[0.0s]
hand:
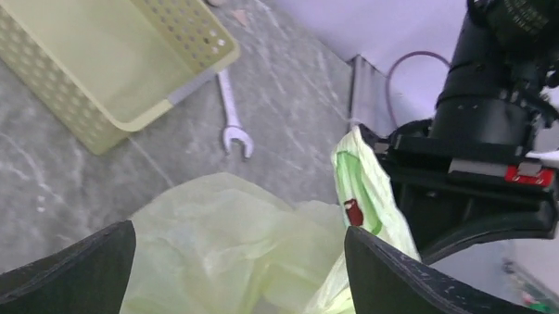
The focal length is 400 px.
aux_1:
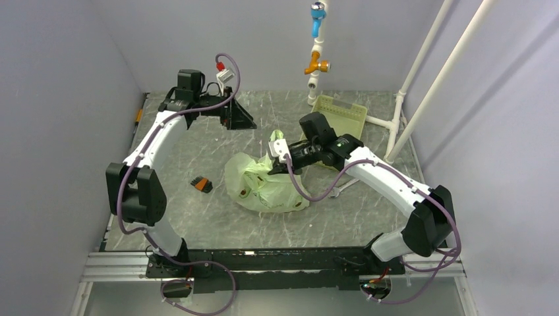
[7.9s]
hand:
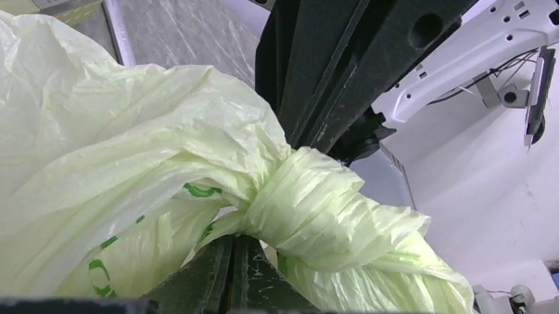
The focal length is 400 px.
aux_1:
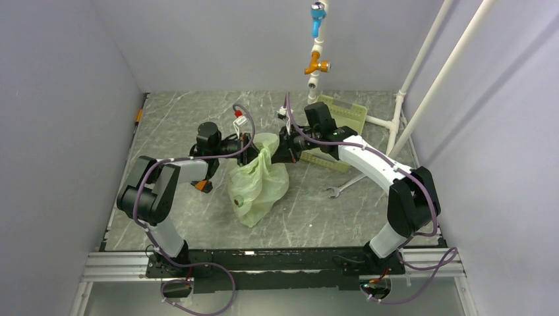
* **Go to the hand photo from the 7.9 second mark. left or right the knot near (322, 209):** Right.
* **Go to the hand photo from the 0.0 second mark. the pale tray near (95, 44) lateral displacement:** Left: 0.182 metres.
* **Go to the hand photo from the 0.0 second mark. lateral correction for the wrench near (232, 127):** Left.
